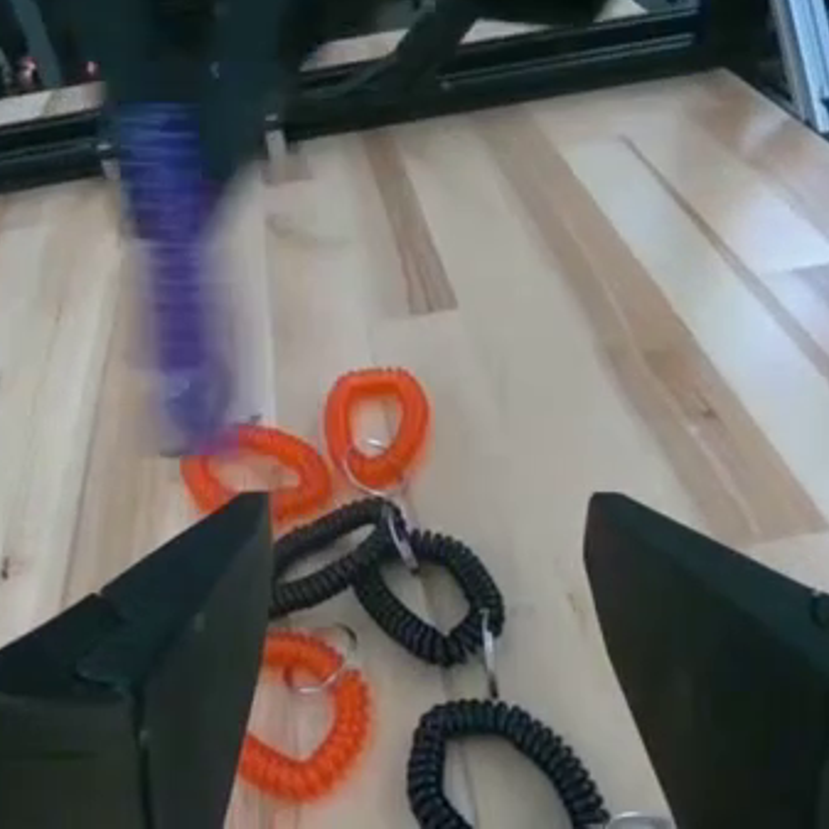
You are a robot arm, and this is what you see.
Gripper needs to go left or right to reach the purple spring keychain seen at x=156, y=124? left
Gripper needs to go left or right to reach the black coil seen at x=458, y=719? right
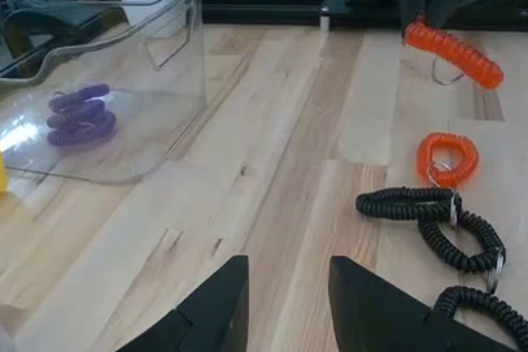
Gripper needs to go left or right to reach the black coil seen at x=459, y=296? right
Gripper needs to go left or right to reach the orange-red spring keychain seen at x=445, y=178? right
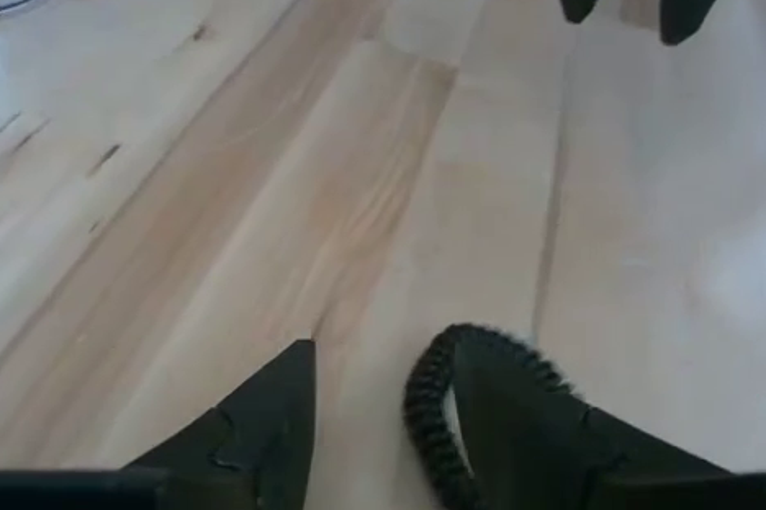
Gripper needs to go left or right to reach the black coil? right
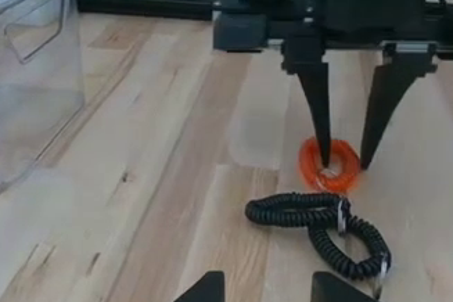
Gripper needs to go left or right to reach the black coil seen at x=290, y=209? right
